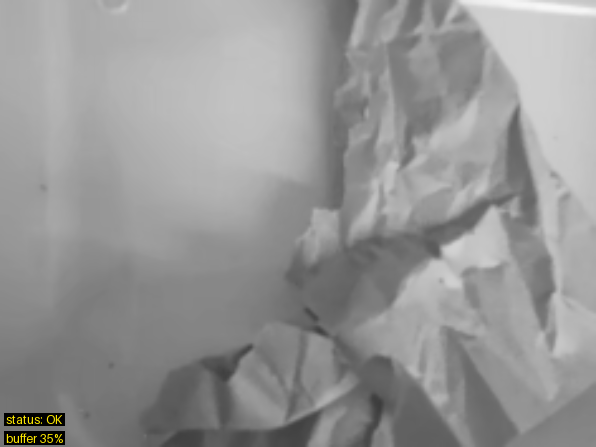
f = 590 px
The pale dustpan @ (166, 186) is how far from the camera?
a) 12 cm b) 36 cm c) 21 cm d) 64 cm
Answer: a)
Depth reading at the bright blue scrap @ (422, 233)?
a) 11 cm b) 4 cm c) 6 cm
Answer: a)
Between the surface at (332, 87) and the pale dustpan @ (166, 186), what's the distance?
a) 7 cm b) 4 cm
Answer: b)
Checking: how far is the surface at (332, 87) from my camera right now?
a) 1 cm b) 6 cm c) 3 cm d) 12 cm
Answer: d)
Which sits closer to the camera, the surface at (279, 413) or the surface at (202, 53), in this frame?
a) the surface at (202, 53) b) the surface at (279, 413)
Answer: b)
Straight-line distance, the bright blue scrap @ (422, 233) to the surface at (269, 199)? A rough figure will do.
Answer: 3 cm
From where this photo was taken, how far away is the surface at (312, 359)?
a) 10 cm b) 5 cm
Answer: a)
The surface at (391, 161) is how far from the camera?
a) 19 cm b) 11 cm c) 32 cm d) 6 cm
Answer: b)
